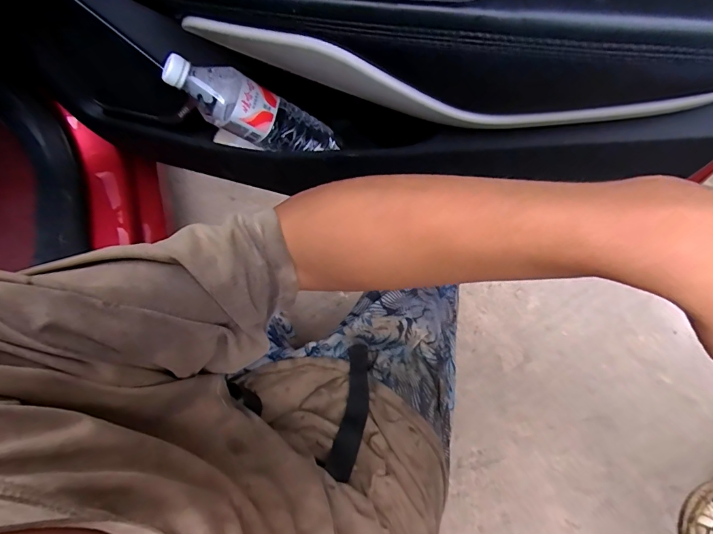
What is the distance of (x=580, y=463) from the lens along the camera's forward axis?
79.0cm

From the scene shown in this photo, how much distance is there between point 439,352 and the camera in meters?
0.542

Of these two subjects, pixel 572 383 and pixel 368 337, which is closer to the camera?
pixel 368 337

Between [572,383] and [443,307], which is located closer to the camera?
[443,307]

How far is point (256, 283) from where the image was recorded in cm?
25.3

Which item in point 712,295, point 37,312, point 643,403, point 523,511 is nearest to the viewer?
point 712,295

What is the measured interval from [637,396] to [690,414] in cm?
10.7

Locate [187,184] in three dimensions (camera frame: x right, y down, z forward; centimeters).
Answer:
(-32.2, -15.8, 76.3)

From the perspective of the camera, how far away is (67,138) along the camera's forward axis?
0.657 meters

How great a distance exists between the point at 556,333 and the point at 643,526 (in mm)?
403

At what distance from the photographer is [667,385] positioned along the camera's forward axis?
86.8 centimetres

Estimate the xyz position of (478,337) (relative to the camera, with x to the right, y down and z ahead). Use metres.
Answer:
(0.317, 0.185, 1.040)

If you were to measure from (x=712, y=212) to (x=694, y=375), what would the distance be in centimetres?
97.7

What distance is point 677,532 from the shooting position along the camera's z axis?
74.6cm

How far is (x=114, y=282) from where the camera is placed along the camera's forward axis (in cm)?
22.1

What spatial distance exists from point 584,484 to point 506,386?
0.887 feet

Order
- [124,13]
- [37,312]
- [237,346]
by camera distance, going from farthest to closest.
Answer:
[124,13] > [237,346] > [37,312]

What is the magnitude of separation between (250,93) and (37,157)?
0.491m

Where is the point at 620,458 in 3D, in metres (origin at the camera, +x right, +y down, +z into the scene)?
(0.522, 0.379, 0.793)

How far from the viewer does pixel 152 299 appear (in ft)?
0.722

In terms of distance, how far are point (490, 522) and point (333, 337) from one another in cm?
52.7

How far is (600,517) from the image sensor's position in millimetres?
770

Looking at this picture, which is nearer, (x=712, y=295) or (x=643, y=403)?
(x=712, y=295)
